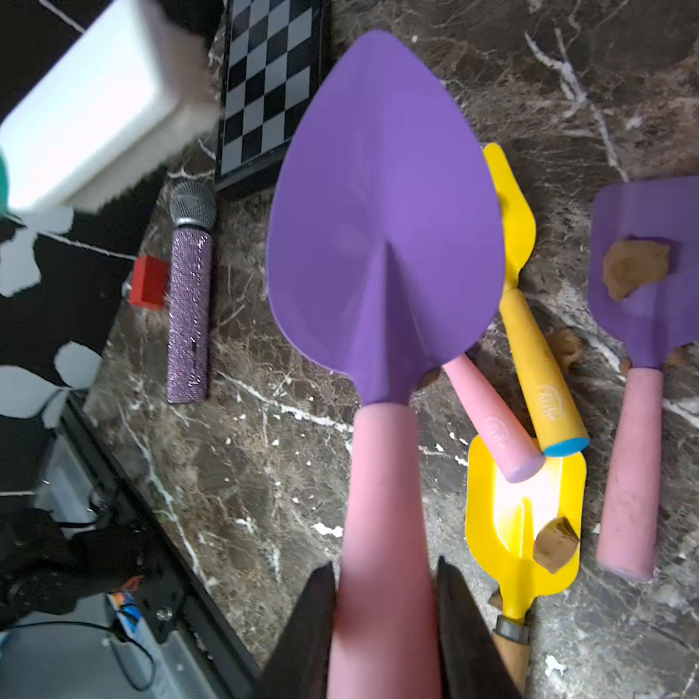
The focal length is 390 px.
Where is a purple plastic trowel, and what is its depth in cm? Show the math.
Location: (685, 212)
Edges: (610, 570), (677, 178)
Span in the image = √((677 − 610)² + (570 − 178)²) = 398 px
Actual span ≈ 19.8 cm
Distance from the camera = focal length × actual span / span in the image = 390 × 19.8 / 398 = 19.4 cm
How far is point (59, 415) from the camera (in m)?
0.62
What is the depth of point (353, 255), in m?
0.12
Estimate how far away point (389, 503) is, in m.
0.09
